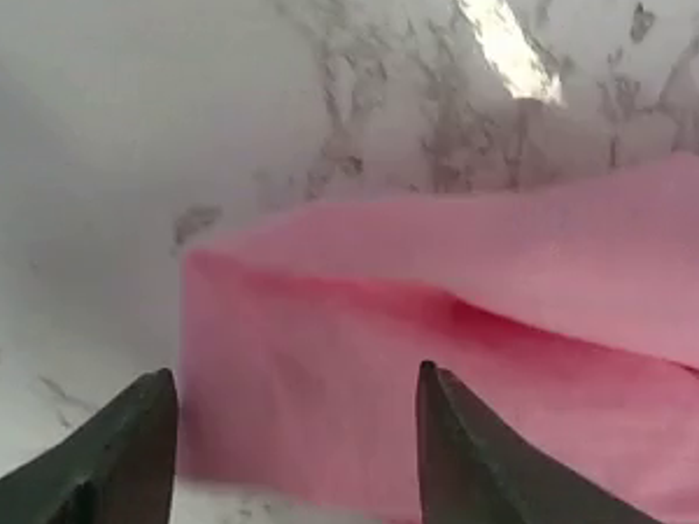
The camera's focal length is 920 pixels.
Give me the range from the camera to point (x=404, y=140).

Approximately 20.8 cm.

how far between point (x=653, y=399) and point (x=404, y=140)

Approximately 8.2 cm.

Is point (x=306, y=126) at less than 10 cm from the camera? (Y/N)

N.

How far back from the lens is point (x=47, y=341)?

Approximately 20.3 cm.

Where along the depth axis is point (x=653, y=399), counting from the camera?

Approximately 21.2 cm.

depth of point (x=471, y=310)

Approximately 19.9 cm.

